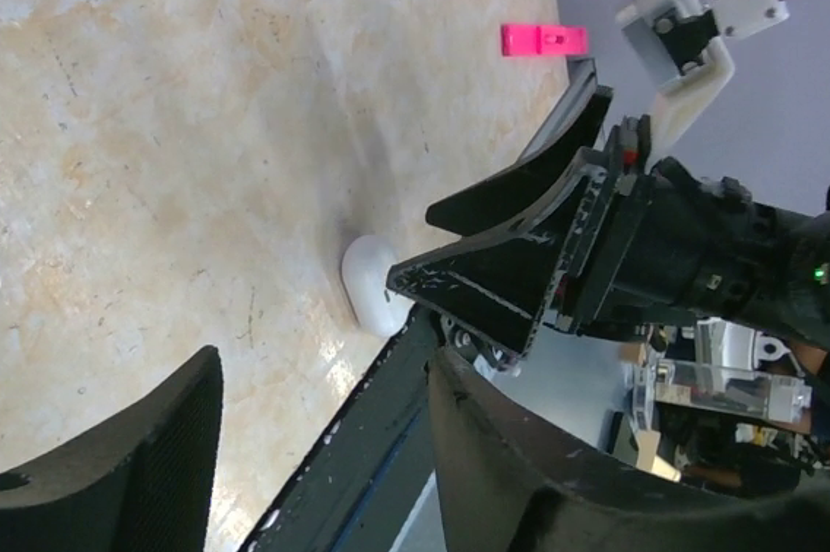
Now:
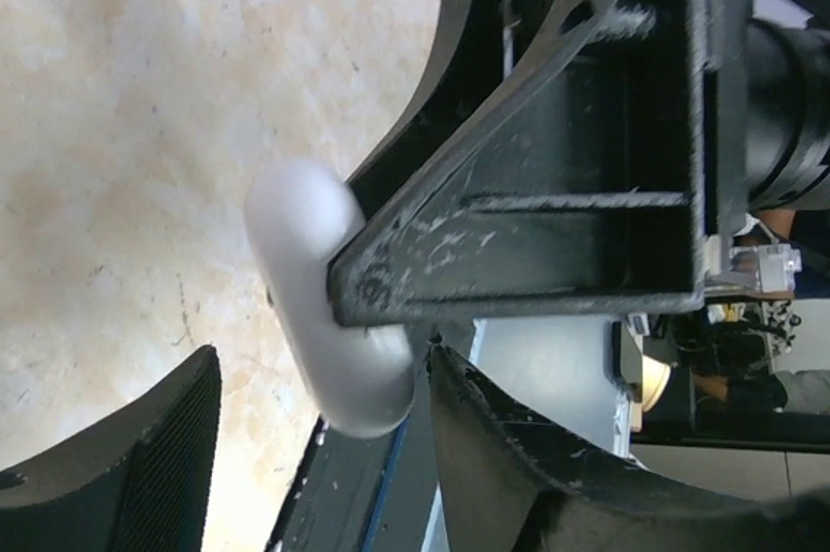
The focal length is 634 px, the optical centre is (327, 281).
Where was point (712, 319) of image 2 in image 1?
[738, 437]
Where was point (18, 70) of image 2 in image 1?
[182, 123]
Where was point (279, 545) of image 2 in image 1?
[276, 512]
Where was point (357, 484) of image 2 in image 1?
[347, 484]
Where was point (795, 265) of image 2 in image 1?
[804, 400]
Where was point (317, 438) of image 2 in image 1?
[325, 438]
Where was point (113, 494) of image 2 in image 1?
on the gripper
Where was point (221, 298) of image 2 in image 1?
[279, 311]
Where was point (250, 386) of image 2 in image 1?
[285, 383]
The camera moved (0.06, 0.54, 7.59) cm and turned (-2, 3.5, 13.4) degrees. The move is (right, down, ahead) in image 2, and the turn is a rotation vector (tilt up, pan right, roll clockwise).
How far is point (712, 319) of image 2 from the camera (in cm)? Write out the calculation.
In image 1: (738, 437)
Lens distortion: small
Corrected for the turn = (738, 437) rotated by (2, -3.5, -13.4) degrees = (704, 318)
Parallax in x = 704 − 712 = -8 px, too small to triangulate
Estimated depth ≈ 419.8 cm
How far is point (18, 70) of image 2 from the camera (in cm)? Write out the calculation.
In image 1: (182, 123)
Lens distortion: small
Corrected for the turn = (182, 123) rotated by (2, -3.5, -13.4) degrees = (103, 140)
Parallax in x = 103 − 18 = 85 px
Pixels from centre = 103 − 327 = -224 px
Depth = (focal length × move right − pixels from centre × move ahead) ÷ parallax = (634 × 0.06 − (-224) × 7.59) ÷ 85 = (38.04 − (-1700.16)) ÷ 85 = 1738.2 ÷ 85 = 20.4 cm
